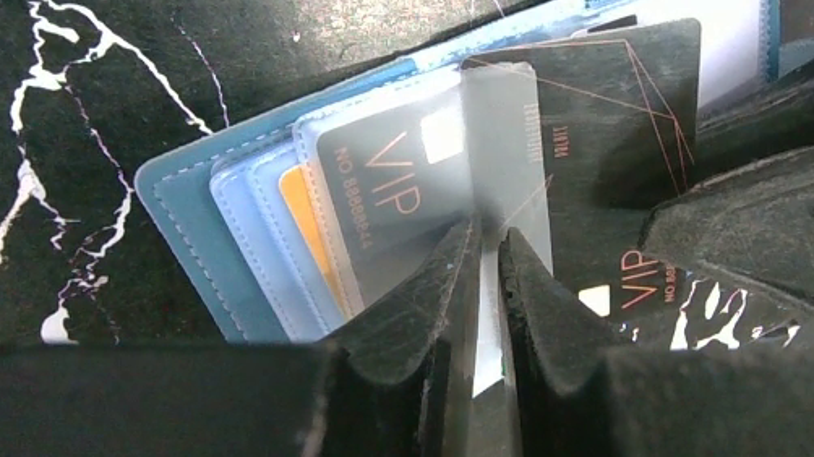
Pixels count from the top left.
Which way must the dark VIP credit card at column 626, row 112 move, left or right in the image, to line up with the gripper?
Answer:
Left.
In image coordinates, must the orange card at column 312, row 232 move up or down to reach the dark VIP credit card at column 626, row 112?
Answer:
Up.
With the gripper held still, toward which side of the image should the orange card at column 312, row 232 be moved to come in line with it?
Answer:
Right.
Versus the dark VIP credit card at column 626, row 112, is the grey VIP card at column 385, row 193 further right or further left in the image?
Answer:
Left.
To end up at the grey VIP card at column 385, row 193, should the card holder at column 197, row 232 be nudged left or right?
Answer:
Right.
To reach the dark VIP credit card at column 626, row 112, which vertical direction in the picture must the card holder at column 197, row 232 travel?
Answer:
Up.
